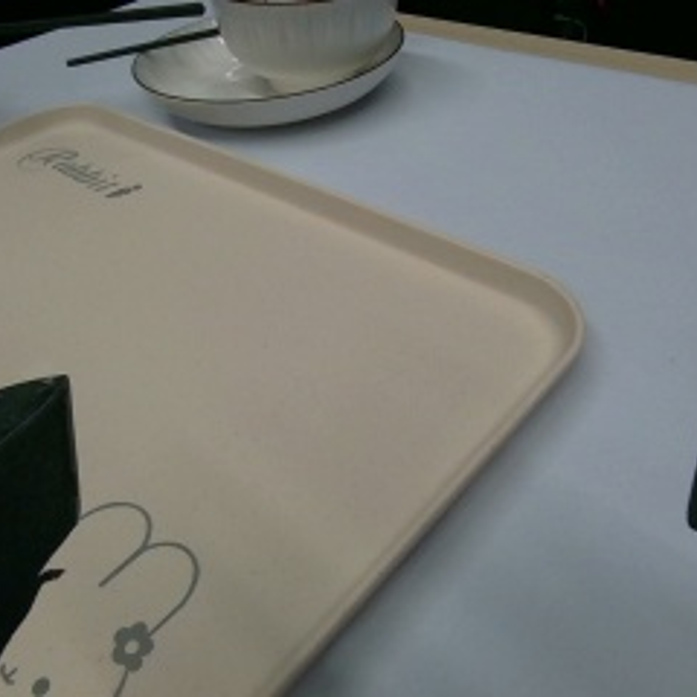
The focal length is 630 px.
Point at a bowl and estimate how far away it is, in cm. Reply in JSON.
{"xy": [303, 42], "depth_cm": 36.7}
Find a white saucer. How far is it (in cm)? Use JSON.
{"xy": [190, 74], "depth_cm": 43.1}
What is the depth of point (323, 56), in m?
0.37
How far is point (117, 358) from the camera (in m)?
0.25
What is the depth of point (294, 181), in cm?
31.0
